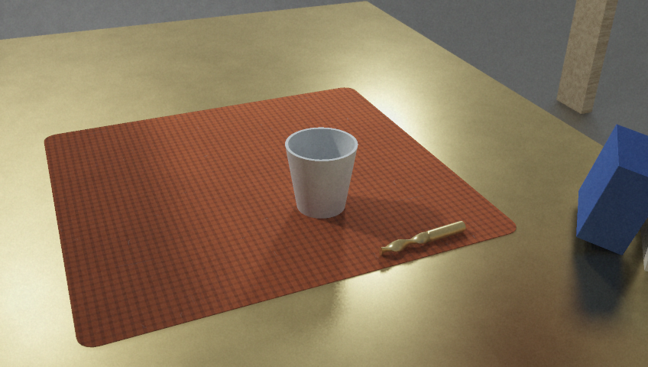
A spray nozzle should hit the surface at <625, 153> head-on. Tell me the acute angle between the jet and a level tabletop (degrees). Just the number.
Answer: 76
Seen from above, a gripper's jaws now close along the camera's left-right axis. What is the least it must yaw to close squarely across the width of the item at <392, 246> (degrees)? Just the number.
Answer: 63
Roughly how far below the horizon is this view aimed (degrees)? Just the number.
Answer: 31
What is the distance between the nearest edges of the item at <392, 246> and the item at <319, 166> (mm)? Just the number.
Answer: 76
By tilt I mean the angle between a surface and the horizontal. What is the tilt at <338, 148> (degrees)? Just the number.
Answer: 81
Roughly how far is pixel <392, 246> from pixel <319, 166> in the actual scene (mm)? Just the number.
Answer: 107
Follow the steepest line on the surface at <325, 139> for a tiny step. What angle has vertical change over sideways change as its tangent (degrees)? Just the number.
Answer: 81
